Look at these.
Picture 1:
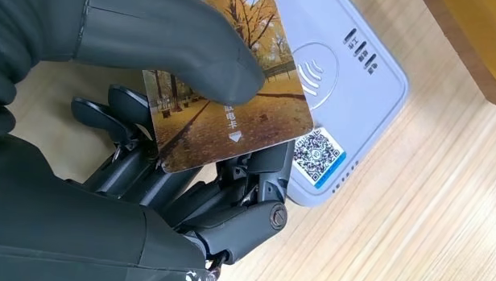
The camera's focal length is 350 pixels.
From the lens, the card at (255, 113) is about 0.13 m away.
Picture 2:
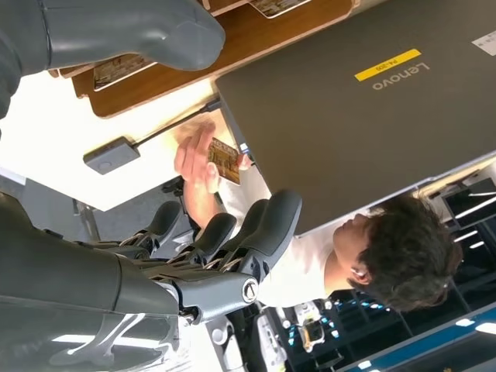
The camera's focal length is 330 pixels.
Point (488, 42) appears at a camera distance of 0.37 m.
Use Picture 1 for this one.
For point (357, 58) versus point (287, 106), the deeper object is point (357, 58).
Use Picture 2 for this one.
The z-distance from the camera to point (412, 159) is 0.31 m.
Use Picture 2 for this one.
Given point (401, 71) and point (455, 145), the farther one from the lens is point (401, 71).
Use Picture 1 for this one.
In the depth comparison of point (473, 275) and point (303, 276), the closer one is point (303, 276).
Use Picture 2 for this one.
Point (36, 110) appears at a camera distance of 0.38 m.
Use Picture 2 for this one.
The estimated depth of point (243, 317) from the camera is 1.98 m.
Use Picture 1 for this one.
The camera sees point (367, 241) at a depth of 0.23 m.
